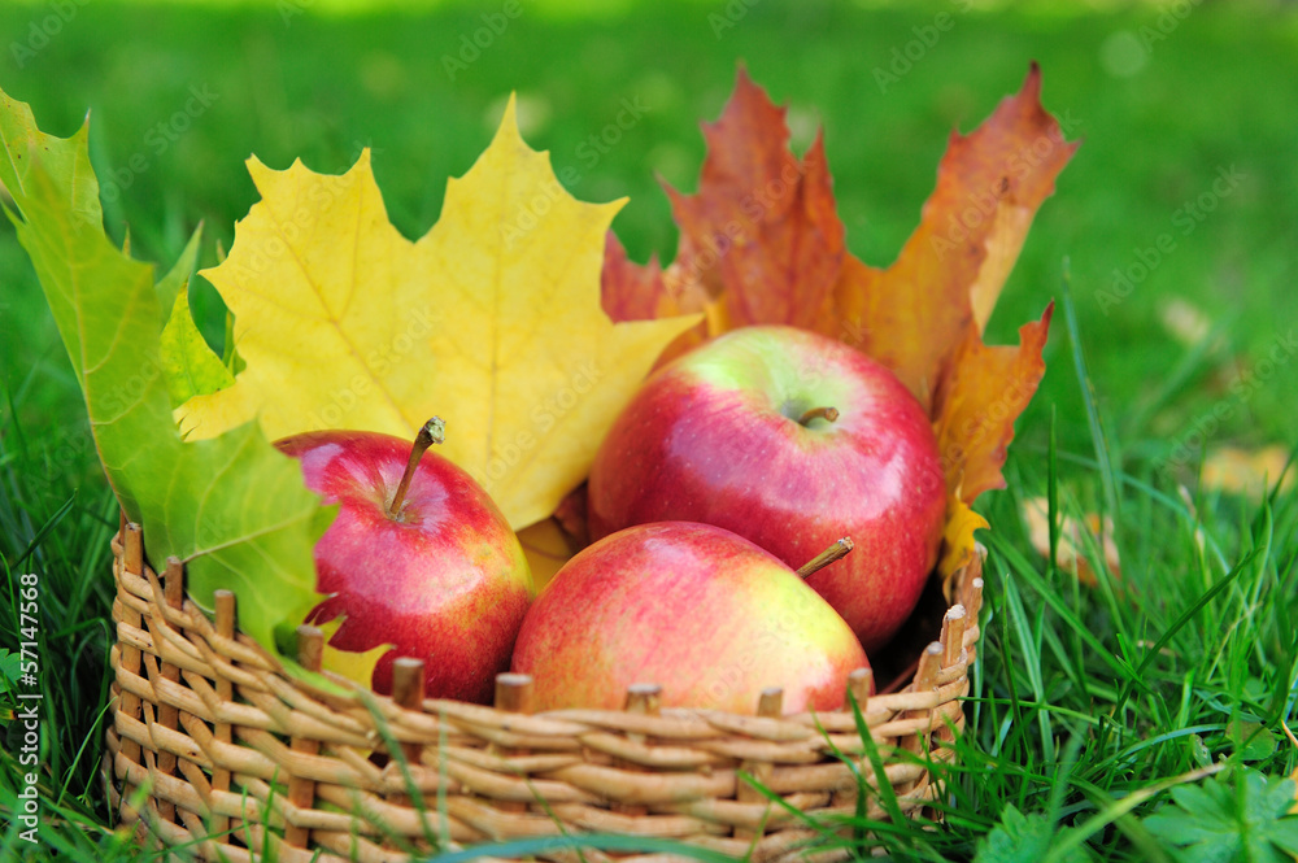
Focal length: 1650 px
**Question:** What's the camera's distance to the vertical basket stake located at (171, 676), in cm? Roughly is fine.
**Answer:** About 35 cm.

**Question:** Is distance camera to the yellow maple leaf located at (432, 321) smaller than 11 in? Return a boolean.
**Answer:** false

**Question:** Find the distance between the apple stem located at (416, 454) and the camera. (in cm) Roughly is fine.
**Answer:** Somewhere near 36 cm.

